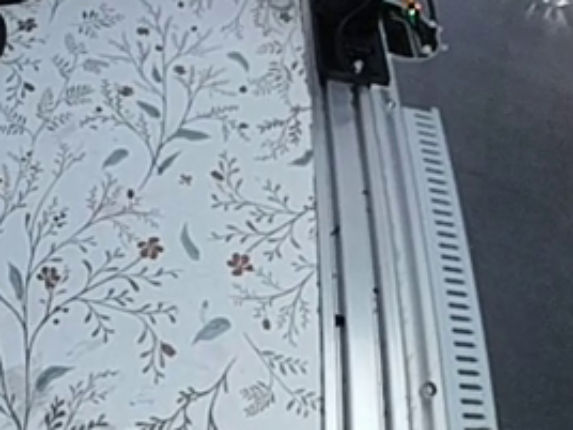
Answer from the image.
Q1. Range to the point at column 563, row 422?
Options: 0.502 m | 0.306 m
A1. 0.502 m

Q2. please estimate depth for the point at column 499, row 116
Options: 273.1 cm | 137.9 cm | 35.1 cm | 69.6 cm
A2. 69.6 cm

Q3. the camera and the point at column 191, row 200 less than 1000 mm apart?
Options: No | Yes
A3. Yes

